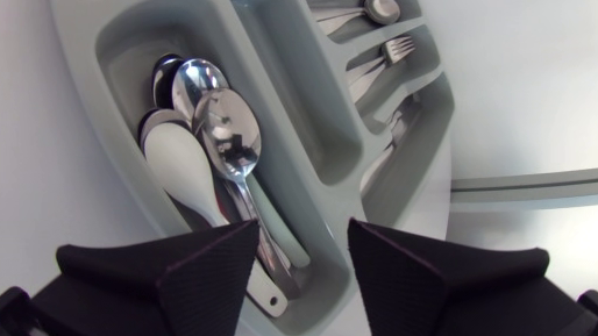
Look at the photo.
Is the spot at (244, 173) less than 10 inches away from where the picture was taken?
yes
How far does the spot at (325, 69) sit from the spot at (346, 135), in inches?
approximately 1.7 inches
Please compute the straight-line distance between the spot at (315, 11) and the spot at (456, 27). Use inches.
approximately 18.1 inches
I'm trying to tell which is farther from the camera, the spot at (346, 135) or the spot at (315, 11).
the spot at (315, 11)
What's the depth of the spot at (456, 27) in this frame, in inches?
approximately 17.8 inches
How far do you reckon the spot at (244, 173) is from the spot at (483, 173), in inches?
approximately 29.8 inches
Between the spot at (256, 299) and the spot at (483, 173), how much farther out is the latter, in inches?
approximately 19.8 inches
